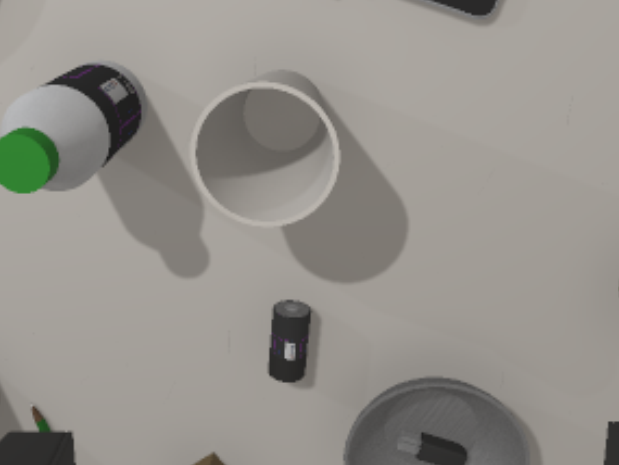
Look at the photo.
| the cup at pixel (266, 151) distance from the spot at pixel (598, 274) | 232 mm. |
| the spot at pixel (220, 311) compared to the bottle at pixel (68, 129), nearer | The bottle at pixel (68, 129). |
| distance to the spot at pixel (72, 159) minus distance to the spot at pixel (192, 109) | -101 mm. |
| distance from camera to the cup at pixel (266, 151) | 490 mm. |
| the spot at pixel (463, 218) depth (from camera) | 509 mm. |
